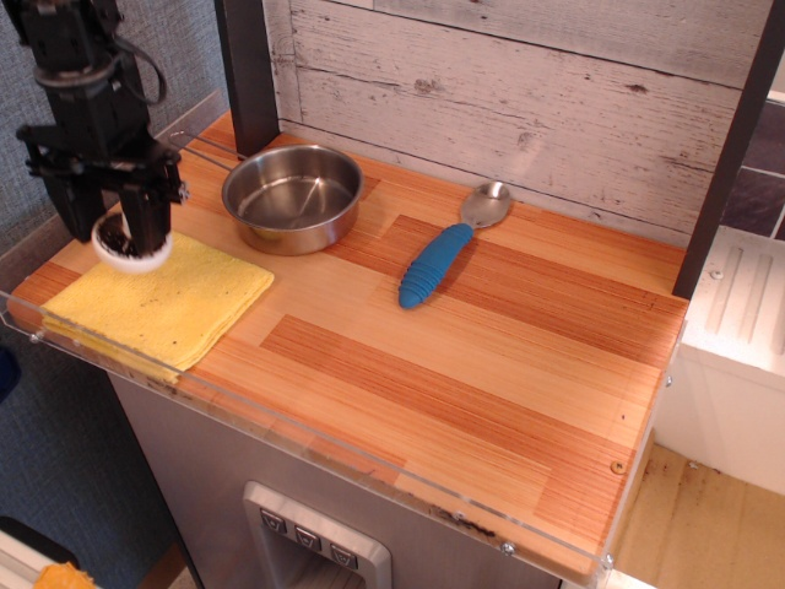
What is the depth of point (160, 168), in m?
0.422
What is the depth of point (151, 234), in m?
0.433
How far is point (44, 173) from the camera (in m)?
0.424
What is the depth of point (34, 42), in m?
0.367
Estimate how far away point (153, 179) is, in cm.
41.8
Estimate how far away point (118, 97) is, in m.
0.405
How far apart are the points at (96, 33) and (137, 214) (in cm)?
9.7
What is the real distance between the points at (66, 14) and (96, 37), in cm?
2.2
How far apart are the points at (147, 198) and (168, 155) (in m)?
0.028
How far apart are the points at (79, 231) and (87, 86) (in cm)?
10.5
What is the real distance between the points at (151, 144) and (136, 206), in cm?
3.6
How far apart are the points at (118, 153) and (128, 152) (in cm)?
0.5
